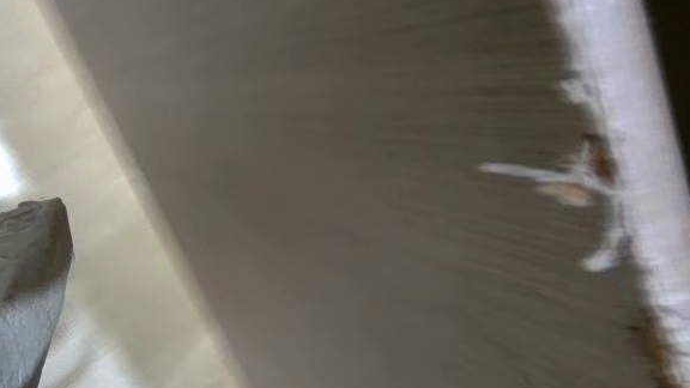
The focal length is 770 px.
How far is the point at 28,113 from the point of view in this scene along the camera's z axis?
38.1 centimetres

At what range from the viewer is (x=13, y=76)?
0.38 meters

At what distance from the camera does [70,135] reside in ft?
1.27

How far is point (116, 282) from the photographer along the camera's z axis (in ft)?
1.32

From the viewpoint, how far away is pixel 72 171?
1.280 feet

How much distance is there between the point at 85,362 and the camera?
1.315 ft
